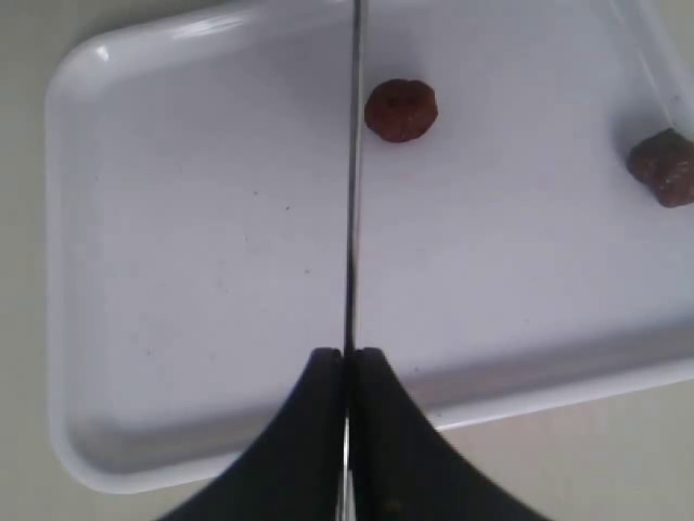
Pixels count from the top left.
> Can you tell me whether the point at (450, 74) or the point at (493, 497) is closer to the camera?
The point at (493, 497).
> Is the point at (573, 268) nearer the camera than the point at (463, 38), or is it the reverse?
The point at (573, 268).
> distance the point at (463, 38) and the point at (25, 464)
239 mm.
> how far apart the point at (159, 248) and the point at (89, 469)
83 mm.
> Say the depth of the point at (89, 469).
189 mm.
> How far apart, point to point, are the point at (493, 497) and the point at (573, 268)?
145 mm.
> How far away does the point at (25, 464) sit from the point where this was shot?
198 mm.
